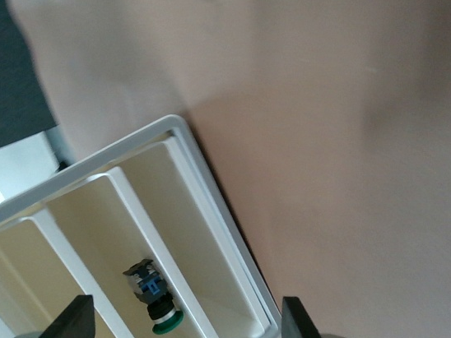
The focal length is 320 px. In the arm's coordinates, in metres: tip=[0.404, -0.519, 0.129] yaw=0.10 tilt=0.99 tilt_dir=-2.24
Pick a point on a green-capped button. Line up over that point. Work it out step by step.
Green-capped button: at (154, 298)
Spot straight below the gripper: (329, 190)
Error right in the picture ≈ -0.105 m
Error up in the picture ≈ -0.155 m
Picture right, in the arm's axes = (cos(yaw), sin(yaw)) = (cos(0.10), sin(0.10)) = (0.995, 0.100)
Picture up, in the arm's axes = (-sin(yaw), cos(yaw)) = (-0.100, 0.995)
Move = error right × picture right + error up × picture up = -0.105 × (0.995, 0.100) + (-0.155) × (-0.100, 0.995) = (-0.089, -0.165) m
New position = tip + move = (0.404, -0.519) + (-0.089, -0.165) = (0.315, -0.684) m
Length of the move = √((-0.089)² + (-0.165)²) = 0.187 m
Lined up already (within 0.02 m)? 0.187 ≥ 0.02, so no
